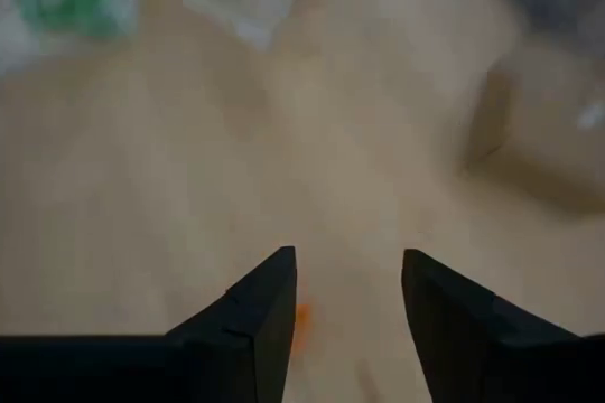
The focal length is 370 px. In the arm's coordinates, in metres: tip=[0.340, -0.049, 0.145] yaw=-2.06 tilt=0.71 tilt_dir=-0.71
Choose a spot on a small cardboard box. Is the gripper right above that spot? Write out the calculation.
Small cardboard box: pixel (560, 121)
Going straight down, the gripper lands at: (288, 298)
Error right in the image ≈ 0.190 m
Error up in the image ≈ 0.123 m
Image right, in the arm's axes = (cos(yaw), sin(yaw)) = (cos(-2.06), sin(-2.06)) = (-0.470, -0.883)
Image up, in the arm's axes = (-sin(yaw), cos(yaw)) = (0.883, -0.470)
Move = error right × image right + error up × image up = 0.190 × (-0.470, -0.883) + 0.123 × (0.883, -0.470) = (0.019, -0.226) m
Target = tip + move = (0.340, -0.049) + (0.019, -0.226) = (0.359, -0.275) m
Length of the move = √(0.019² + (-0.226)²) = 0.227 m
Lined up (within 0.02 m)? 0.227 ≥ 0.02, so no
